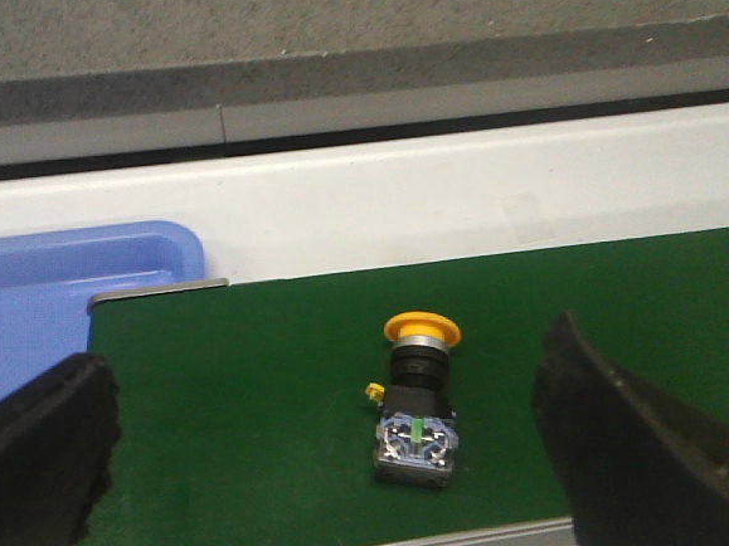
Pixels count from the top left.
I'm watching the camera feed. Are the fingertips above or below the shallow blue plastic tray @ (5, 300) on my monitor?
Below.
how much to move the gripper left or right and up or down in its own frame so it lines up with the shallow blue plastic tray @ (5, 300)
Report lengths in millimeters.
213 mm to the left, then 109 mm down.
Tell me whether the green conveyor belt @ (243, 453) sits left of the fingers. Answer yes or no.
Yes.
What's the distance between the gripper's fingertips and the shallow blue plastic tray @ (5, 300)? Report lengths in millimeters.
376 mm.
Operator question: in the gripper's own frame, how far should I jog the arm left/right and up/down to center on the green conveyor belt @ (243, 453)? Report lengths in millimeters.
37 mm to the left, then 121 mm down.
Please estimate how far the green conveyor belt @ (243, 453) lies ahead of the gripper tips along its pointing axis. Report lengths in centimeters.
14.4 cm.
